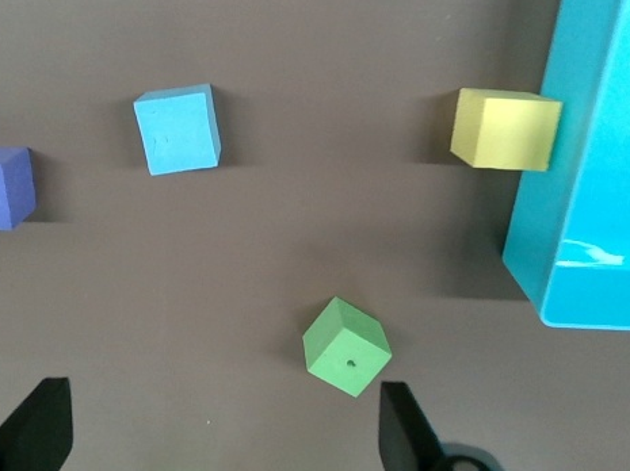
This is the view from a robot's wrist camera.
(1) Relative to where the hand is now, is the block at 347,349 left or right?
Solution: Pretty sure it's right.
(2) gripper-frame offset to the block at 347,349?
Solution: The gripper should go 94 mm right, 122 mm down and 330 mm forward.
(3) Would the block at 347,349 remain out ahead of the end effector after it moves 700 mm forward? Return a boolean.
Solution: False
